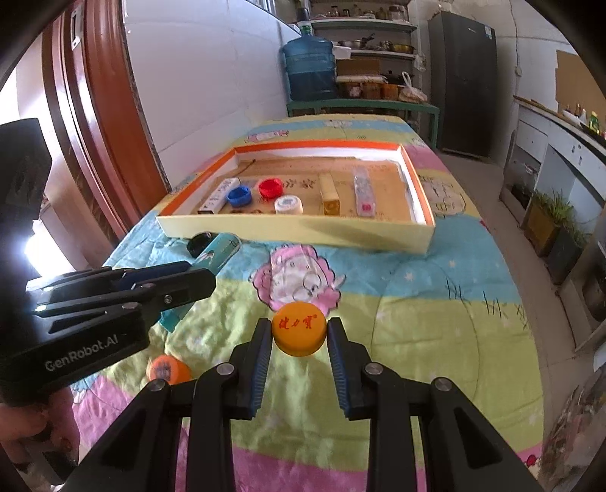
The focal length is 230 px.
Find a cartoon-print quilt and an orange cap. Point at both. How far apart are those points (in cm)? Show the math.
Cartoon-print quilt: at (447, 313), depth ≈ 14.7 cm
Orange cap: at (299, 325), depth ≈ 11.6 cm
Difference across the image ≈ 11.0 cm
Depth difference = 14.7 - 11.6 = 3.1 cm
Distance = √(difference across the image² + depth difference²) = √(11.0² + 3.1²) = 11.4 cm
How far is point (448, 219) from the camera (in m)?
0.22
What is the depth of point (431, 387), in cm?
6.4
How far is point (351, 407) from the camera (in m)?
0.06
